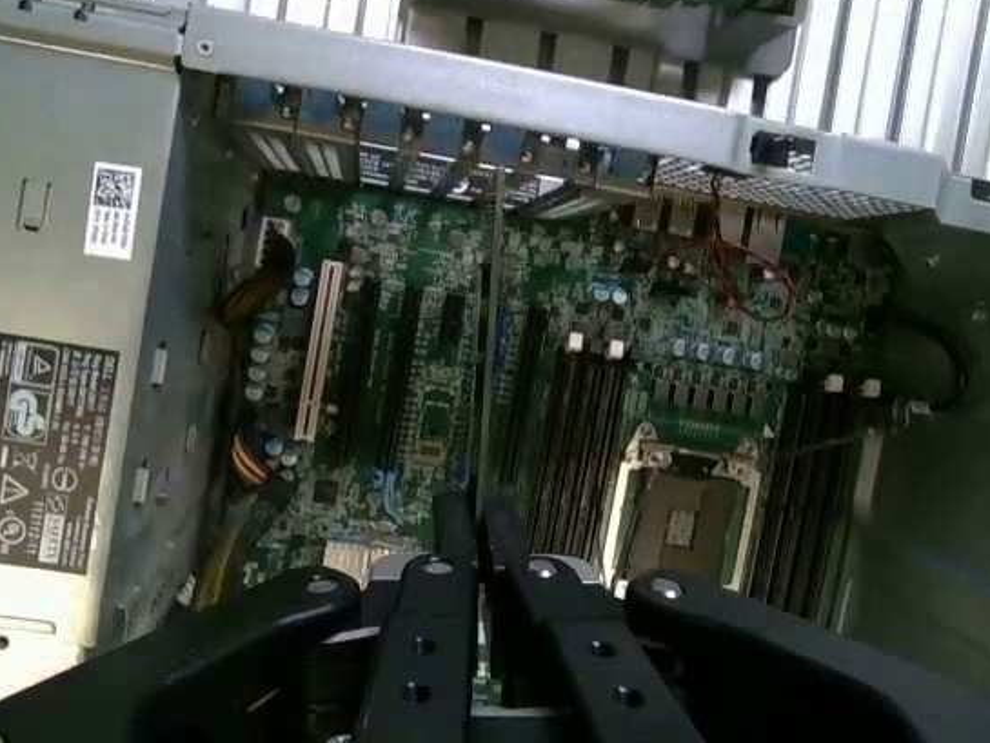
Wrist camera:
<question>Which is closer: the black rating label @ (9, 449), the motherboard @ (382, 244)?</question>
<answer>the black rating label</answer>
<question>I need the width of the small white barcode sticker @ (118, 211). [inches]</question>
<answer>0.5 in</answer>
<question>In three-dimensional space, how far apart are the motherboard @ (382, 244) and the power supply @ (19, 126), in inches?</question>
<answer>7.3 in</answer>
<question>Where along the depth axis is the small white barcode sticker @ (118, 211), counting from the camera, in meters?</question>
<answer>0.197 m</answer>
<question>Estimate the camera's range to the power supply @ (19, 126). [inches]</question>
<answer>7.6 in</answer>
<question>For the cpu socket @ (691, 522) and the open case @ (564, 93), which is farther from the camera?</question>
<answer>the cpu socket</answer>
